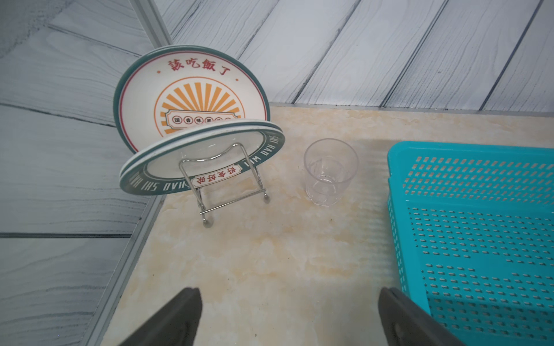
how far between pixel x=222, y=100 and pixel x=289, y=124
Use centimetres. 20.4 cm
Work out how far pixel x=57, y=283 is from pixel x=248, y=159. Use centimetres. 31.5 cm
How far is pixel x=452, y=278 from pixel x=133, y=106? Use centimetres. 48.3 cm
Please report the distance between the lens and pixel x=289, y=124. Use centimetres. 45.3 cm
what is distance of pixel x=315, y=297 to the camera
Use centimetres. 28.1 cm
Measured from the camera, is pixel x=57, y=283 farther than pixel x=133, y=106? yes
